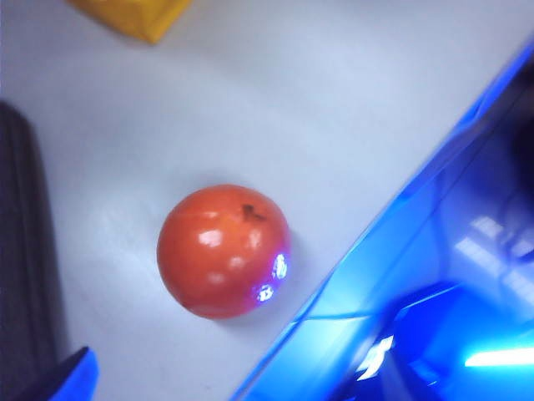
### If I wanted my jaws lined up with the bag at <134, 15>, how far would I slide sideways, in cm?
left by 10.0

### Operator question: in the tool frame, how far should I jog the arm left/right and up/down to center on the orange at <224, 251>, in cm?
left by 1.7; down by 3.4

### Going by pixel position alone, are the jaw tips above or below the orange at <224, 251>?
Below

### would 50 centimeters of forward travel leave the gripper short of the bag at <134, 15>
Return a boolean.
False

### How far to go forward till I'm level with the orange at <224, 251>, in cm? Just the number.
8.8

